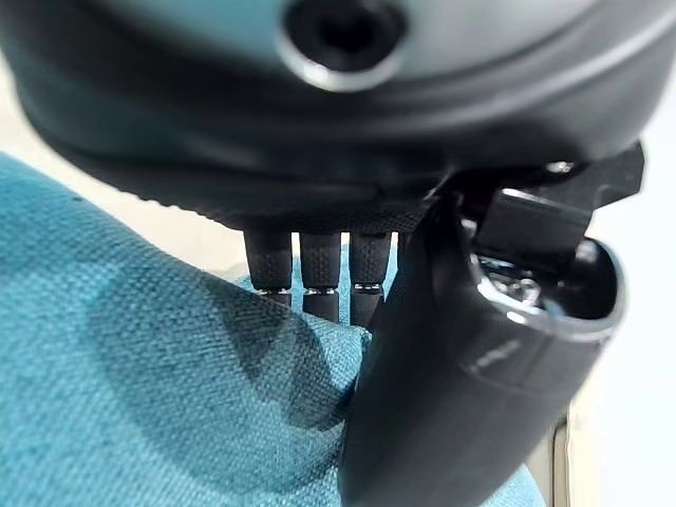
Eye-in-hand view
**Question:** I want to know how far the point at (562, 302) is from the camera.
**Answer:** Close to 6.4 cm.

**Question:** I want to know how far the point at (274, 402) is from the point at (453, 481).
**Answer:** Approximately 4.5 cm.

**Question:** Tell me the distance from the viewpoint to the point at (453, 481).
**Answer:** It's about 7.0 cm away.

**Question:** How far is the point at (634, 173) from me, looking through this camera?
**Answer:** It's about 6.2 cm away.

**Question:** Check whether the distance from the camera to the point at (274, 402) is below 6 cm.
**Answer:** no

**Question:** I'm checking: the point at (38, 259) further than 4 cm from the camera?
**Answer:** yes

